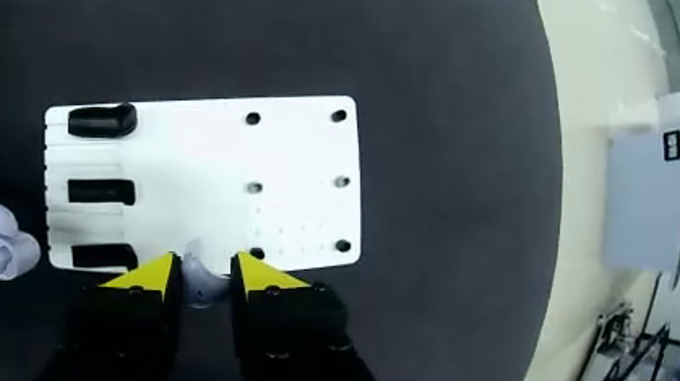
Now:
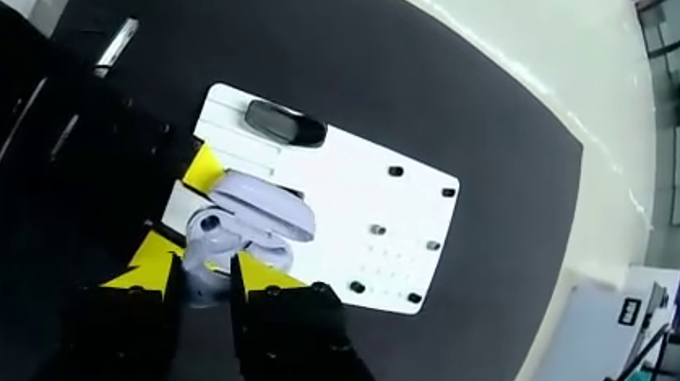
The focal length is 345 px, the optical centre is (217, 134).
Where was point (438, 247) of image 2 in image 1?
[351, 180]
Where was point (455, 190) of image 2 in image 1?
[347, 110]
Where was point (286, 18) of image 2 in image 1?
[96, 20]
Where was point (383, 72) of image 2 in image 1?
[210, 22]
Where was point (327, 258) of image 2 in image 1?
[208, 235]
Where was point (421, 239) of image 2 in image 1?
[322, 179]
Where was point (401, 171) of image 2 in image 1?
[258, 115]
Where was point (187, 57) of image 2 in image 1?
[26, 95]
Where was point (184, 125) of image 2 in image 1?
[34, 155]
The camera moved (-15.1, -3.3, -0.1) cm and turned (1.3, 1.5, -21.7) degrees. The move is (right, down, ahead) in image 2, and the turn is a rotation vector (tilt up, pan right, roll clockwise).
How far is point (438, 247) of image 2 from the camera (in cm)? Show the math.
Same point in image 1: (351, 180)
Lens distortion: too large to triangulate
Depth by eye ≈ 30.0 cm
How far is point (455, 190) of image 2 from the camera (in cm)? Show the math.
Same point in image 1: (347, 110)
Lens distortion: too large to triangulate
Depth by eye ≈ 30.9 cm
